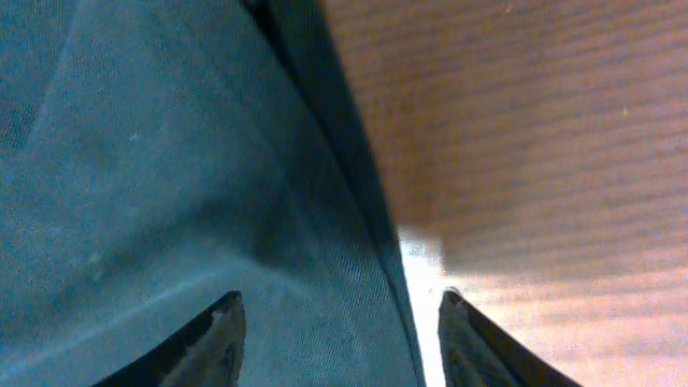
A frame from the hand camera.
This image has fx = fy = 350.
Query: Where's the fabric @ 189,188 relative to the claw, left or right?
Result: left
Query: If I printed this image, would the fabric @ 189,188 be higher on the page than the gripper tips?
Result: yes
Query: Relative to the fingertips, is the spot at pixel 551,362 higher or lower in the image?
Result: lower
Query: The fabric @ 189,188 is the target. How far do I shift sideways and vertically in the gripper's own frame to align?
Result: 4.7 centimeters to the left, 2.7 centimeters up
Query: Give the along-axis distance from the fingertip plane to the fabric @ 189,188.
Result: 2.7 centimeters
